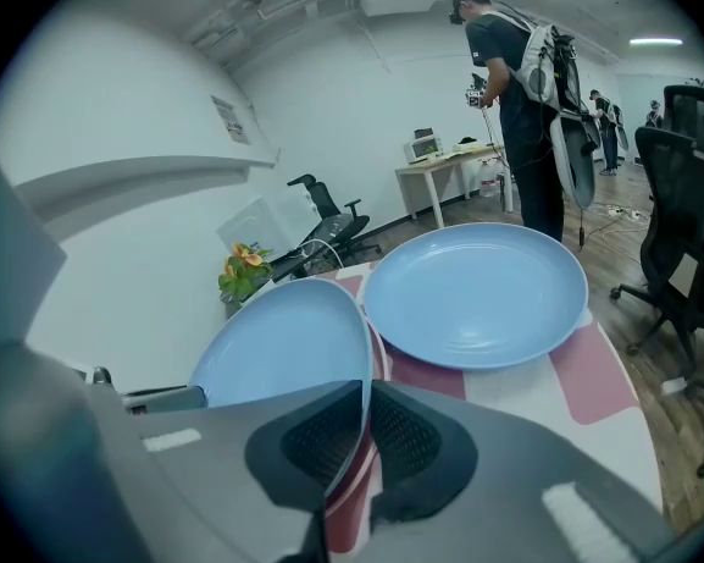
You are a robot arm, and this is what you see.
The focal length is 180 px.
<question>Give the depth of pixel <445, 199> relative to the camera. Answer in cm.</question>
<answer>234.4 cm.</answer>
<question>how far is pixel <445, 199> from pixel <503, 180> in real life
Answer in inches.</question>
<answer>Roughly 34.9 in.</answer>
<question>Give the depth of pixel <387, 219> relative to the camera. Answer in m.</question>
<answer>Close to 2.500 m.</answer>
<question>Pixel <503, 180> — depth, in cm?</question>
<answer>It's about 152.3 cm away.</answer>
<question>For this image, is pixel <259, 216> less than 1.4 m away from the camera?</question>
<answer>yes</answer>
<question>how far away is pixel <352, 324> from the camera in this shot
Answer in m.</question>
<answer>0.148 m, roughly.</answer>
